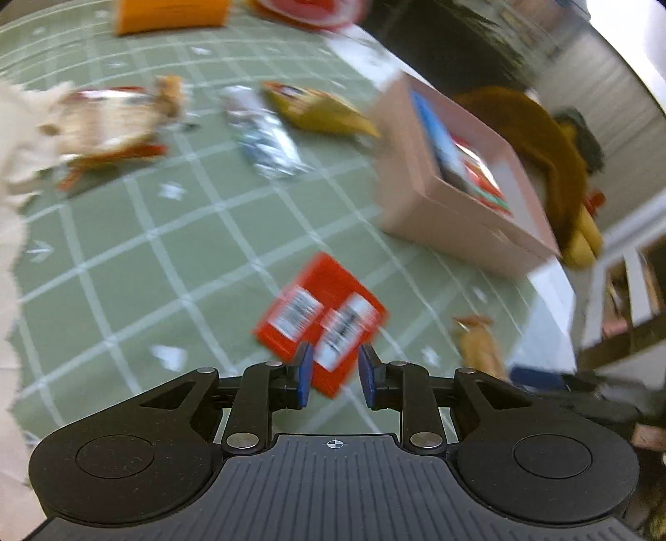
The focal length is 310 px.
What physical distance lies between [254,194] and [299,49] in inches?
11.48

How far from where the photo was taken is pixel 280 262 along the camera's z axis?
0.198 m

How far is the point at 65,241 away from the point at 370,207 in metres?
0.232

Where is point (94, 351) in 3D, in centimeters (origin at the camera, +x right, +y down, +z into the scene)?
(-12.4, 4.0, 12.3)

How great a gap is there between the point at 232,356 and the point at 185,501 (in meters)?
0.122

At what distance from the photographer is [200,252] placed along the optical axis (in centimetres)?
17.5

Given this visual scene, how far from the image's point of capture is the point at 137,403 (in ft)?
0.219

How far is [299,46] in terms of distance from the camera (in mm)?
355

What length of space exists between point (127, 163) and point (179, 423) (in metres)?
0.192

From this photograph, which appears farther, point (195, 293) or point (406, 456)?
point (195, 293)

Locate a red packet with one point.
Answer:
(319, 318)

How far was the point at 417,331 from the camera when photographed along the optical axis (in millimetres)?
224

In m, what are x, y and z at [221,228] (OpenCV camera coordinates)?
(-0.071, -0.030, 0.189)

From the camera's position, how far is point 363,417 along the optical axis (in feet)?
0.576

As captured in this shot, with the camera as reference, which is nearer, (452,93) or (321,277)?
(321,277)

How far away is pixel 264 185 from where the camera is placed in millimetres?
219

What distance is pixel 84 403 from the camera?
0.108m

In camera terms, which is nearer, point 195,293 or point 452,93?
point 195,293
